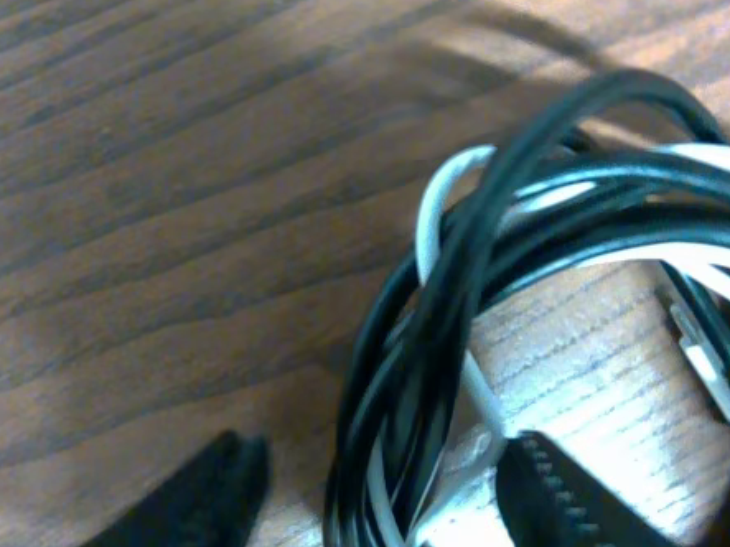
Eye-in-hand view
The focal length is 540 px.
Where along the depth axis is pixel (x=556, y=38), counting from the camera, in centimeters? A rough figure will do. 10 cm
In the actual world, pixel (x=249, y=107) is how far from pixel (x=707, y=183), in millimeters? 81 mm
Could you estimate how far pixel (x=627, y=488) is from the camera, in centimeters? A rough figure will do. 11 cm
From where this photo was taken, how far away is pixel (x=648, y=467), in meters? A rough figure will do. 0.11 m
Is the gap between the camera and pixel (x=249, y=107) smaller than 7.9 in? Yes
